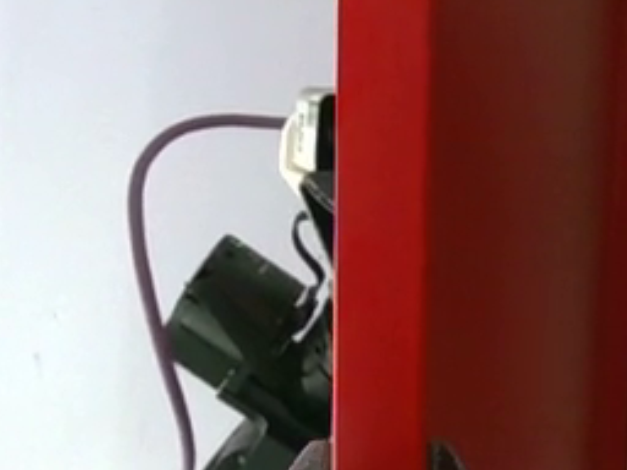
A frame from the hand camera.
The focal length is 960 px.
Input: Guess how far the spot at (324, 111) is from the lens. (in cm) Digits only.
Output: 50.2
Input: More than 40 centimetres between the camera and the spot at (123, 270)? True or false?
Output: true
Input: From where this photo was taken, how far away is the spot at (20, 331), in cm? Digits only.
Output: 90.1
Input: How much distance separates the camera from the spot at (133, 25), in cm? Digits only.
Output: 84.0
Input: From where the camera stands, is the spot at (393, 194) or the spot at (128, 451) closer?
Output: spot at (393, 194)
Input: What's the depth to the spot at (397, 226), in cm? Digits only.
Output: 11.4
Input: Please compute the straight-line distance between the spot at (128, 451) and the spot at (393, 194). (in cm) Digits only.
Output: 84.4
